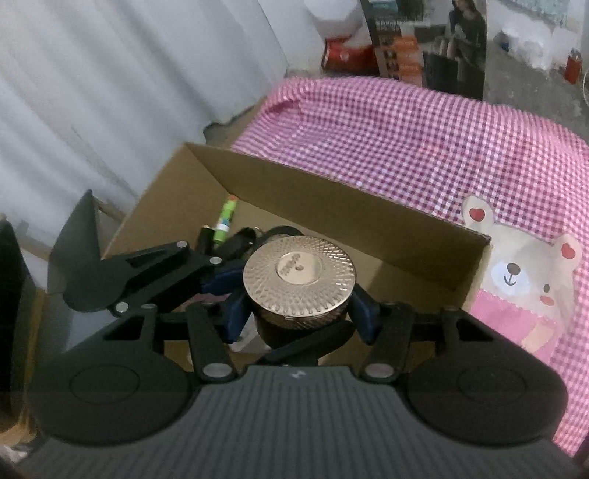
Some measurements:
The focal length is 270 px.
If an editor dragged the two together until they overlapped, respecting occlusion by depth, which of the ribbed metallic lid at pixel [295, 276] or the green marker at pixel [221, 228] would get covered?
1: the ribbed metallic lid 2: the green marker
2
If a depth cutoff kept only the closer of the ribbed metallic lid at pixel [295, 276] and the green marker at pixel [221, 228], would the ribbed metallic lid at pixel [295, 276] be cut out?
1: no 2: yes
1
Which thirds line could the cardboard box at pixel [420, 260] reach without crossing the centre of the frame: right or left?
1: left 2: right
2
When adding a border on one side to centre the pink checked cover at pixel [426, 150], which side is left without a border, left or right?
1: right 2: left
2
